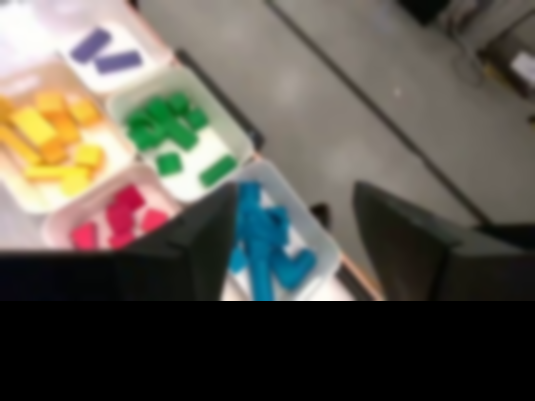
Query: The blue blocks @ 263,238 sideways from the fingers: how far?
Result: Left by 1.8 cm.
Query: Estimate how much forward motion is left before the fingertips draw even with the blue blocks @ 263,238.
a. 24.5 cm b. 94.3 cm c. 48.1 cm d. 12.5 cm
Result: a.
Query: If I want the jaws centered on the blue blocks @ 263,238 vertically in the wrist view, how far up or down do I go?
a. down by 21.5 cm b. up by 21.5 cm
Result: a.
